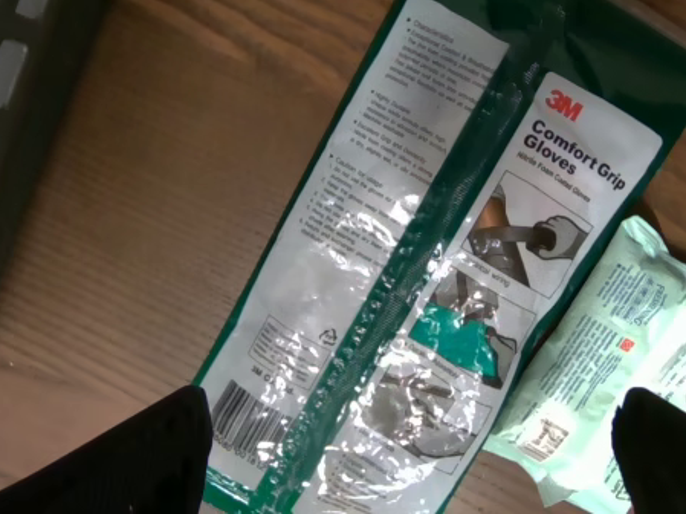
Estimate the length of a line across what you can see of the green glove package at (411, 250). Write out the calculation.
True size ~ 12.8 cm
Edges: (301, 182), (543, 332)
Size in the image = sqrt((543 - 301)**2 + (332 - 182)**2) = 285 px
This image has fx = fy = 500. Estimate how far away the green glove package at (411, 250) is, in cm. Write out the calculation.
Depth = focal length * true size / size in the image = 500 * 12.8 / 285 = 22.5 cm
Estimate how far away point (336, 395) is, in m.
0.231
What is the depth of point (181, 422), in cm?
8.4
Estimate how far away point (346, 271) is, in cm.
22.5
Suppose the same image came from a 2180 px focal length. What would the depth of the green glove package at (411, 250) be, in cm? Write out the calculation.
Depth = focal length * true size / size in the image = 2180 * 12.8 / 285 = 97.9 cm
